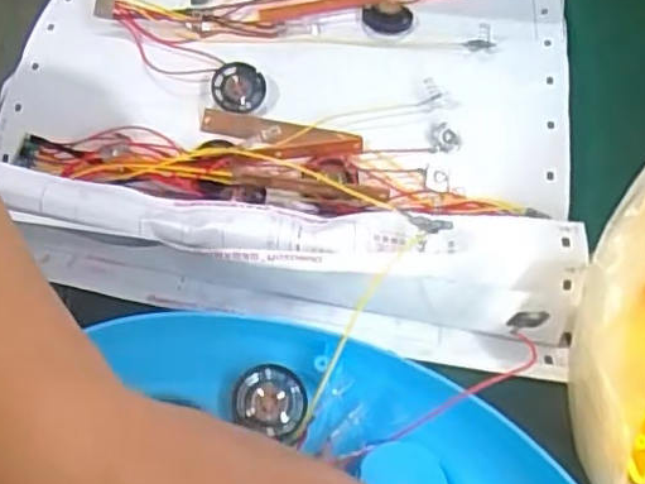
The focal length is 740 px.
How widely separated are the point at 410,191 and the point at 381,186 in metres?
0.01

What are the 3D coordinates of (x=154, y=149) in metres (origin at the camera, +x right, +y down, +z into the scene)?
(-0.082, -0.045, 0.350)

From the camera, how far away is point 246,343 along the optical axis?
0.28 meters

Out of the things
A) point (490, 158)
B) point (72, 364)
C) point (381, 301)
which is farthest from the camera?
point (490, 158)

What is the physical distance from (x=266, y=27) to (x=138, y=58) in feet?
0.24

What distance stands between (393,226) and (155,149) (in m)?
0.12

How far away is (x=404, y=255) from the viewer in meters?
0.30

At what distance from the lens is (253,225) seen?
318mm

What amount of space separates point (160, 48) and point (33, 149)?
8.7 cm

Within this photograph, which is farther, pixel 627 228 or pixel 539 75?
pixel 539 75

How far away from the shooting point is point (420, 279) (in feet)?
1.01

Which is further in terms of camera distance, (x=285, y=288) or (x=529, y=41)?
(x=529, y=41)

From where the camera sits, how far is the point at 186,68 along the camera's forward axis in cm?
38.2

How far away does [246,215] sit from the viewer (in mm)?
322

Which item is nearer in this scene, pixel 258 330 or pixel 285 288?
pixel 258 330

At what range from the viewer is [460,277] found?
309mm

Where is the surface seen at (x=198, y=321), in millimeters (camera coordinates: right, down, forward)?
(-48, 30, 282)

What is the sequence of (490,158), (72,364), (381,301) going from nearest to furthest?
(72,364)
(381,301)
(490,158)

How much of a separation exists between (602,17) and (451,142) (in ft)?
0.42

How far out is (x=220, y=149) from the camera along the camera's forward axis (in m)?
0.35

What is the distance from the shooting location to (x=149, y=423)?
0.759 feet

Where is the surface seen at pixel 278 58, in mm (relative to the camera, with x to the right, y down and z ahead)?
(-25, -100, 395)

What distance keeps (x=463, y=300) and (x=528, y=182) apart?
0.08m
